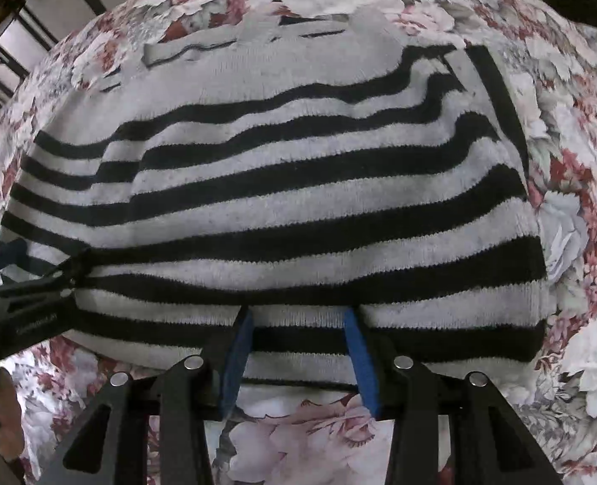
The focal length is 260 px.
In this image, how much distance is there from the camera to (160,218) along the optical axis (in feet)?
0.413

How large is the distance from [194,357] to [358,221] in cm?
8.1

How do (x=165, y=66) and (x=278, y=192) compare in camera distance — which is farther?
(x=165, y=66)

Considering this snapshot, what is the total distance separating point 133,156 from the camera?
143 mm

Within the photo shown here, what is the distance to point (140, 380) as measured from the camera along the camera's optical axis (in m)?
0.066

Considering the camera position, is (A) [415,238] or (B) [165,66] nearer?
(A) [415,238]

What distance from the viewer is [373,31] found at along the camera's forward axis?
0.137m

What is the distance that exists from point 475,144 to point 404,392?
4.19 inches

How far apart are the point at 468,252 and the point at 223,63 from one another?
0.190 meters

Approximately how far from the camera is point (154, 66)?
166 millimetres

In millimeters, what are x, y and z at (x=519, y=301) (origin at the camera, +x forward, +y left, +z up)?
(74, -89, -23)

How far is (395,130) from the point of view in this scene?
0.377 ft

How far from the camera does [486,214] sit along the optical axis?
0.289ft

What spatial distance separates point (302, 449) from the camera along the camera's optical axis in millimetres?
83

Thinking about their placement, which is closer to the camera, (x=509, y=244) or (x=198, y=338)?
(x=509, y=244)

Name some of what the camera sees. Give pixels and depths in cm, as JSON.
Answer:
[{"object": "sweater", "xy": [282, 197], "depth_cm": 11.4}]

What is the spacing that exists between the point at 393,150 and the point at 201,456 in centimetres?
13.3

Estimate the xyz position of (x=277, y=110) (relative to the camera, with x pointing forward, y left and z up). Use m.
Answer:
(0.131, 0.012, 0.073)
